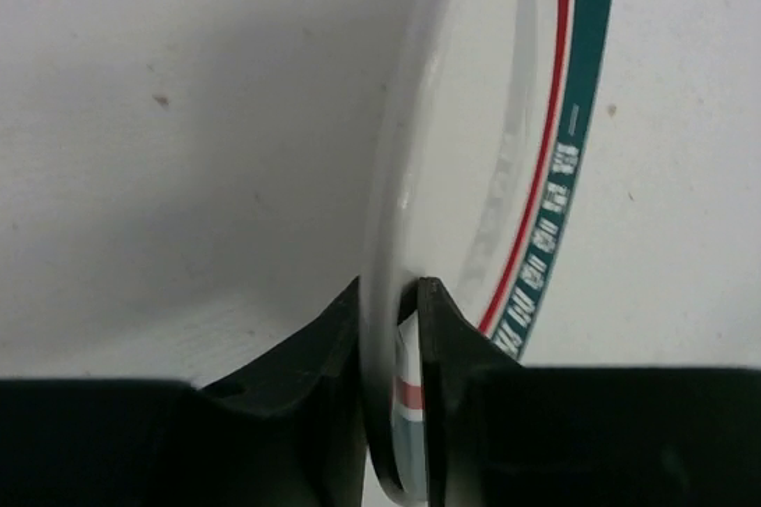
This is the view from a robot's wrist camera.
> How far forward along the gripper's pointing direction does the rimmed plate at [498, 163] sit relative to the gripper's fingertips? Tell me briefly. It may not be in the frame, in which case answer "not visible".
8.7 centimetres along the approach axis.
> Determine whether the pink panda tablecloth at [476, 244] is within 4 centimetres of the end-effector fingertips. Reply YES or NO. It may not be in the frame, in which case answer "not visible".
not visible
